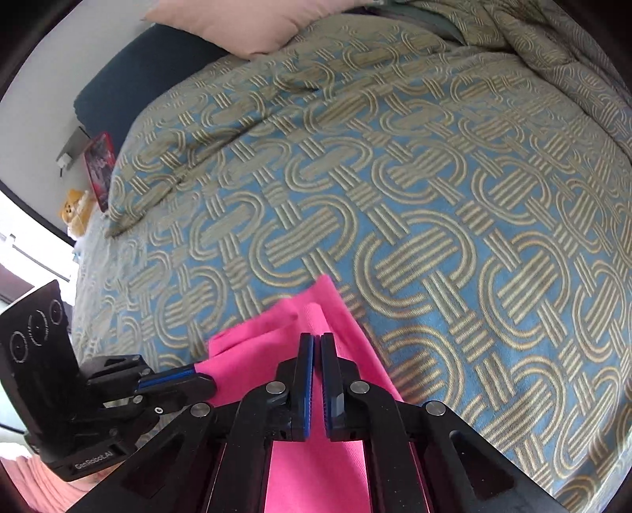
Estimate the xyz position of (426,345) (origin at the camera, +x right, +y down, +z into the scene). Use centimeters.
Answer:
(5.8, 3.6, 11.8)

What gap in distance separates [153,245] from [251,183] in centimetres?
13.1

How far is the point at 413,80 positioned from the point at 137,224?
39.9 cm

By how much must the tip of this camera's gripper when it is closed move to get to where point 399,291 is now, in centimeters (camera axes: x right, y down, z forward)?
(4.6, -2.8, 0.5)

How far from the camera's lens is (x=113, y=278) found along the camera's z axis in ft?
0.763

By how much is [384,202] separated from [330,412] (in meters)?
0.140

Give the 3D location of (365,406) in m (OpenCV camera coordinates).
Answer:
(0.016, 0.042, 0.070)

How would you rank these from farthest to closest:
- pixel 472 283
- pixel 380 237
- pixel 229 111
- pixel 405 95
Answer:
pixel 229 111 → pixel 405 95 → pixel 380 237 → pixel 472 283

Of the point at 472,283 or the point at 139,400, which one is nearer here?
the point at 139,400

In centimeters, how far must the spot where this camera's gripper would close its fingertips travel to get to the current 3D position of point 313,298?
3.0

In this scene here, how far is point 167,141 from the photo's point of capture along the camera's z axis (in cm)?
24.1

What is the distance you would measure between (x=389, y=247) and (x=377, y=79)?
0.795 ft

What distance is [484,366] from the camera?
0.102 m

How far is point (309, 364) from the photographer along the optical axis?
93 millimetres

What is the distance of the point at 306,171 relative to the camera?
19.8 cm

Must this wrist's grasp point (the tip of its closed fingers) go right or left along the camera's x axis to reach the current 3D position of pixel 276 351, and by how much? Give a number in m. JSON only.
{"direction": "left", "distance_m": 0.025}

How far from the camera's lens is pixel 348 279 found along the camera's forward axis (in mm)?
147

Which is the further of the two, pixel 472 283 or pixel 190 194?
pixel 190 194

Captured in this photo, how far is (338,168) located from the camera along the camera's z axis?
0.617 feet

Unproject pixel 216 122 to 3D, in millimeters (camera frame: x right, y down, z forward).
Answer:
(-128, -196, 244)

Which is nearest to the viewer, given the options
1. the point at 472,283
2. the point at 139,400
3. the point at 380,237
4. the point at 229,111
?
the point at 139,400

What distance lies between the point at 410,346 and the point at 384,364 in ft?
0.055

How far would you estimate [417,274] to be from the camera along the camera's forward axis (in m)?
0.135

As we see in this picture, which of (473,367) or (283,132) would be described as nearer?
(473,367)

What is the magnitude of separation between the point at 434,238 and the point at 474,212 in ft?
0.129

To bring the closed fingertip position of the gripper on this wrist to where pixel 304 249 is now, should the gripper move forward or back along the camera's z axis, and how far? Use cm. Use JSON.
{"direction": "forward", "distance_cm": 3.6}

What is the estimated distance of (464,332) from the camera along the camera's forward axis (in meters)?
0.113
